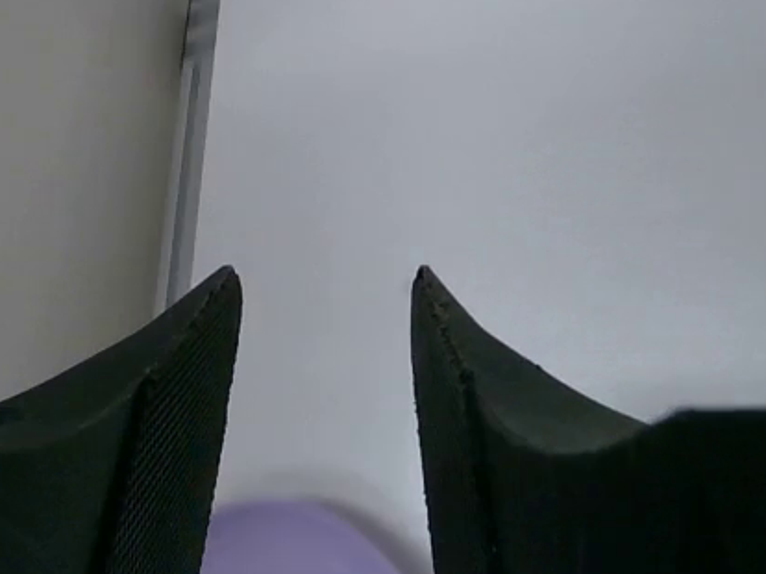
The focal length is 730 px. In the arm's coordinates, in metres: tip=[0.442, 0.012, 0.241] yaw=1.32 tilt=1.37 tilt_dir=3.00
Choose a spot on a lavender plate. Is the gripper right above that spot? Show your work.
Lavender plate: at (304, 565)
Going straight down, the gripper lands at: (566, 424)
Gap right in the image ≈ -0.127 m
Gap up in the image ≈ -0.058 m
Image right, in the arm's axes = (cos(yaw), sin(yaw)) = (cos(1.32), sin(1.32)) = (0.248, 0.969)
Image up, in the arm's axes = (-sin(yaw), cos(yaw)) = (-0.969, 0.248)
Move = gap right · image right + gap up · image up = -0.127 · (0.248, 0.969) + (-0.058) · (-0.969, 0.248) = (0.025, -0.137) m
Target = tip + move = (0.442, 0.012) + (0.025, -0.137) = (0.467, -0.125) m
Distance to move = √(0.025² + (-0.137)²) = 0.139 m
Lined up (within 0.02 m)? 0.139 ≥ 0.02, so no
